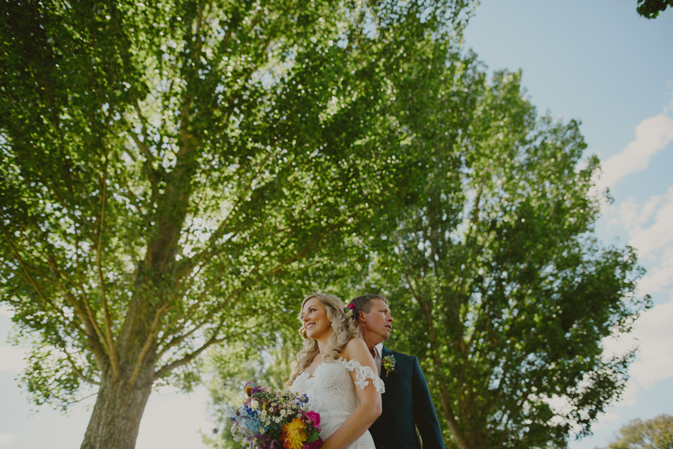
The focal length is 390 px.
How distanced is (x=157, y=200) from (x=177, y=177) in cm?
70

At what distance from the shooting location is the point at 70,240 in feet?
26.7

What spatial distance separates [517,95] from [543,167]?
3409 mm

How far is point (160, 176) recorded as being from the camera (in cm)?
740

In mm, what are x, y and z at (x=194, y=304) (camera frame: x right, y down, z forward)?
(-2997, 1690, 8188)

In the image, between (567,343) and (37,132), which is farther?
(567,343)

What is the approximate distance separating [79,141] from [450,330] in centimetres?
1146

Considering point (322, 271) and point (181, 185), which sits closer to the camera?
point (181, 185)

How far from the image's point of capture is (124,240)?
7.72 meters

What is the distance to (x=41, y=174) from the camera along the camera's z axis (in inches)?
267

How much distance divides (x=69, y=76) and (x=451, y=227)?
11.7 metres

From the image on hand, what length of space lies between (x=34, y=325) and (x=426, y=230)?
37.7ft

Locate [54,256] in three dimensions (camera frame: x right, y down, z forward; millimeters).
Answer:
(-5611, 630, 7719)

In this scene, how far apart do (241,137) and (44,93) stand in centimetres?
344

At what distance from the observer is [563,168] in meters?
14.9

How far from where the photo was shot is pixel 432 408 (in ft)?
10.6

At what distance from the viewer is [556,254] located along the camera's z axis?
1317cm

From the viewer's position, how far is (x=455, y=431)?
485 inches

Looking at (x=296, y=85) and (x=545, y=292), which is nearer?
(x=296, y=85)

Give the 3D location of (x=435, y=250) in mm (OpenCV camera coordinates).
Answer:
(3597, 959, 14039)

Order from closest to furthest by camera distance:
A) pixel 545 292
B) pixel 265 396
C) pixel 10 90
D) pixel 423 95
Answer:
pixel 265 396, pixel 10 90, pixel 423 95, pixel 545 292

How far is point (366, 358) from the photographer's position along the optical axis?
2.87 m

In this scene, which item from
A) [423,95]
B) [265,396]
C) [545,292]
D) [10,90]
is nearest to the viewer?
[265,396]
